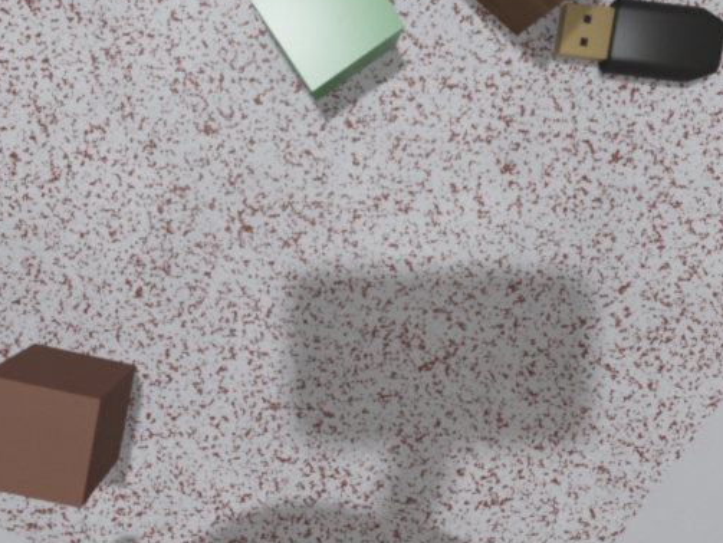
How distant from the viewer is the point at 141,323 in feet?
0.592

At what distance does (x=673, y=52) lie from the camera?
16.6cm

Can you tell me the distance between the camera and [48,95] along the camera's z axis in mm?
171

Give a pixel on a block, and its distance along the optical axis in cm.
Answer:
(328,15), 14.7 cm

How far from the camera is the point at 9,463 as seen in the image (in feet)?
0.512

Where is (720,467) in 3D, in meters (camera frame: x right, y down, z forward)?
(0.100, 0.055, 0.193)

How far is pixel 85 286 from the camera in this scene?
178mm

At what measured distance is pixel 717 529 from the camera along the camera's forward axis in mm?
196

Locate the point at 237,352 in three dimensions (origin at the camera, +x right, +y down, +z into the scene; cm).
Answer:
(-3.4, 2.2, 18.2)

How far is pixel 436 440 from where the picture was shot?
18.8 cm

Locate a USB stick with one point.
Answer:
(643,39)

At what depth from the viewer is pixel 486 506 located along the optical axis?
0.191 m

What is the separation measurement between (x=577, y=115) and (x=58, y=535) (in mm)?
182

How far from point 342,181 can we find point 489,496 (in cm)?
9.7

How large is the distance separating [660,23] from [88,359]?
0.166m
